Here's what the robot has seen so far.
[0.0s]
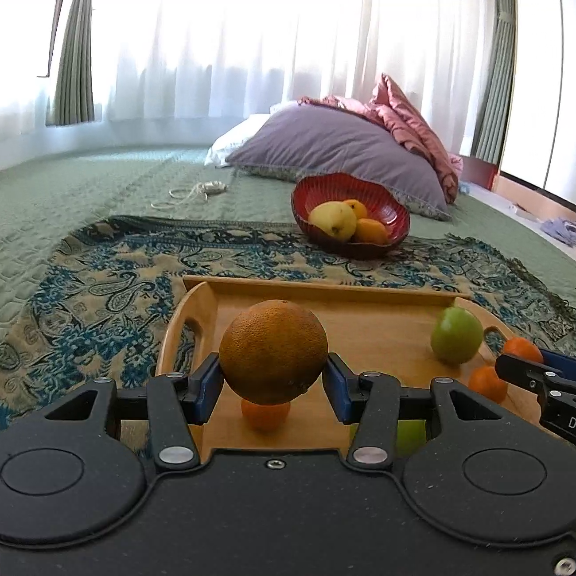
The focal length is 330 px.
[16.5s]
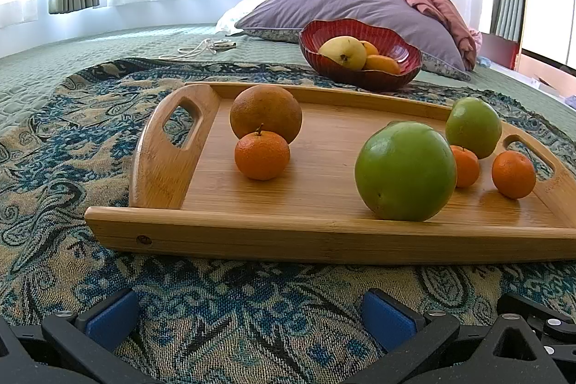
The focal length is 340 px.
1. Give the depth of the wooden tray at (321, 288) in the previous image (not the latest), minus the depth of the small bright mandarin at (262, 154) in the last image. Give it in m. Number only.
0.167
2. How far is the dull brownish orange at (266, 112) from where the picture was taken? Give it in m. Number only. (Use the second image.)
0.224
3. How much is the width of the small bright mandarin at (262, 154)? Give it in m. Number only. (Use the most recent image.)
0.035
